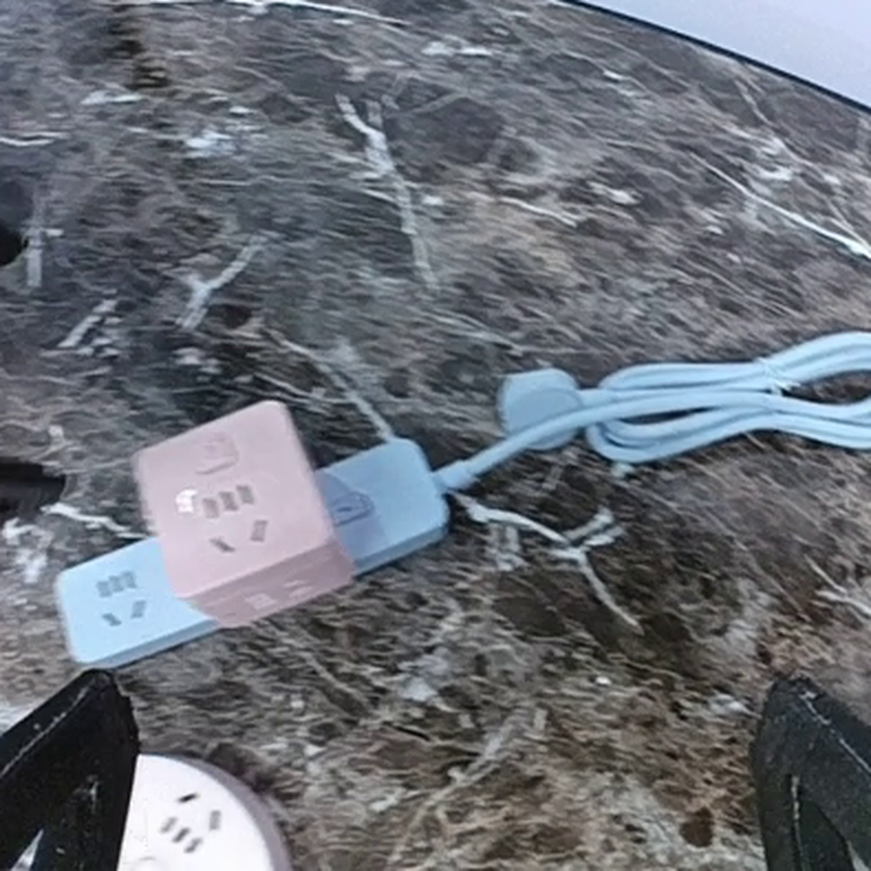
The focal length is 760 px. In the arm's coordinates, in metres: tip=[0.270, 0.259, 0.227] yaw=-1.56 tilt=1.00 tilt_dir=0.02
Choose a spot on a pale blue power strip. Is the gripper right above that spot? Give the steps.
Pale blue power strip: pixel (120, 611)
Where the gripper would land: (460, 750)
Offset right in the picture ≈ -0.142 m
Offset up in the picture ≈ 0.049 m
Picture right, in the arm's axes = (cos(yaw), sin(yaw)) = (cos(-1.56), sin(-1.56)) = (0.011, -1.000)
Picture up, in the arm's axes = (-sin(yaw), cos(yaw)) = (1.000, 0.011)
Move = offset right × picture right + offset up × picture up = -0.142 × (0.011, -1.000) + 0.049 × (1.000, 0.011) = (0.047, 0.143) m
New position = tip + move = (0.270, 0.259) + (0.047, 0.143) = (0.317, 0.402) m
Length of the move = √(0.047² + 0.143²) = 0.151 m
Lined up (within 0.02 m)? 0.151 ≥ 0.02, so no
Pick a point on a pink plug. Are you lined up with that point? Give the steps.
Pink plug: pixel (232, 501)
Where the gripper would land: (460, 750)
Offset right in the picture ≈ -0.077 m
Offset up in the picture ≈ 0.080 m
Picture right, in the arm's axes = (cos(yaw), sin(yaw)) = (cos(-1.56), sin(-1.56)) = (0.011, -1.000)
Picture up, in the arm's axes = (-sin(yaw), cos(yaw)) = (1.000, 0.011)
Move = offset right × picture right + offset up × picture up = -0.077 × (0.011, -1.000) + 0.080 × (1.000, 0.011) = (0.079, 0.078) m
New position = tip + move = (0.270, 0.259) + (0.079, 0.078) = (0.349, 0.337) m
Length of the move = √(0.079² + 0.078²) = 0.111 m
Lined up (within 0.02 m)? 0.111 ≥ 0.02, so no
